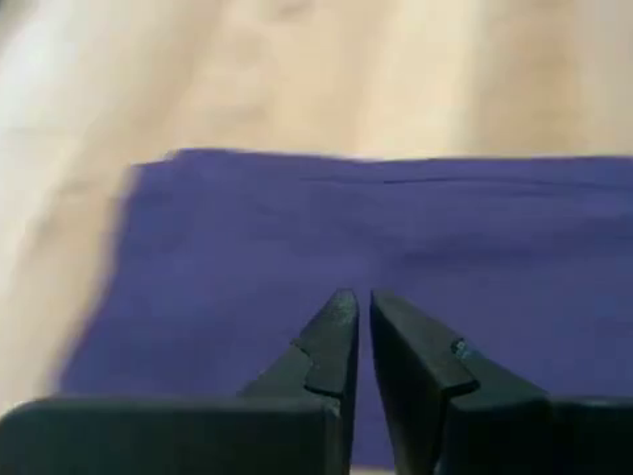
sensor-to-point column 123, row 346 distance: 181 millimetres.
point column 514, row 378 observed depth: 63 millimetres.
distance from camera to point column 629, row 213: 176 millimetres.
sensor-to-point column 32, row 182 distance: 224 millimetres.
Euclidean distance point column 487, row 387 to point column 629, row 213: 162 millimetres.
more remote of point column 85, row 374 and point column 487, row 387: Point column 85, row 374.
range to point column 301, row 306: 177 millimetres.
